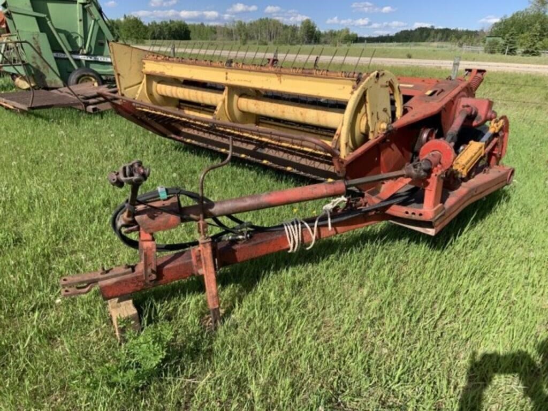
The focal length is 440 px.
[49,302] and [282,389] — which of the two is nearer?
[282,389]

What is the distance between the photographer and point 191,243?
2914 mm

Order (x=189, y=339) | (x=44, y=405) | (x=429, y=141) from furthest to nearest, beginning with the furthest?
(x=429, y=141)
(x=189, y=339)
(x=44, y=405)

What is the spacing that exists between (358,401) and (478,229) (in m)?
2.48

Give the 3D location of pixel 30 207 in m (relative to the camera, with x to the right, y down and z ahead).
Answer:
(-2.36, 0.02, 4.24)

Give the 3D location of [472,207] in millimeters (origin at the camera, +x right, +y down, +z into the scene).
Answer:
(2073, 25, 4562)

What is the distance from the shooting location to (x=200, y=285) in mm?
3133

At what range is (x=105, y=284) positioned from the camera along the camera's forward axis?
243cm

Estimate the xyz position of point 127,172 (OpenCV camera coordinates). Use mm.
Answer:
(-716, -164, 2141)

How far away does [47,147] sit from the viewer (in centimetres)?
614

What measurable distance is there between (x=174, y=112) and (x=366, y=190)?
201cm

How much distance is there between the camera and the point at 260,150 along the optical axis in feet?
14.6

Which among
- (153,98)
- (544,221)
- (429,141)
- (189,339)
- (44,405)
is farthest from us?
(153,98)

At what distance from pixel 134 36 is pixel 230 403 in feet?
145

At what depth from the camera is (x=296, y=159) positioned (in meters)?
4.26

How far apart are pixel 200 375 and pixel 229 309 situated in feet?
1.89

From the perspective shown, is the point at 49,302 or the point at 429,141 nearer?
the point at 49,302

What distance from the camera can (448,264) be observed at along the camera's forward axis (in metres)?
3.55

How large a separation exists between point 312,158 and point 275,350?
6.83 ft

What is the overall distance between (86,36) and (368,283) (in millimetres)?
9970

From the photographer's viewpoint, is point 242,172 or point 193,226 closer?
point 193,226

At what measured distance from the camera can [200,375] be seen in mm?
2404

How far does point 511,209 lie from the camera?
455 centimetres
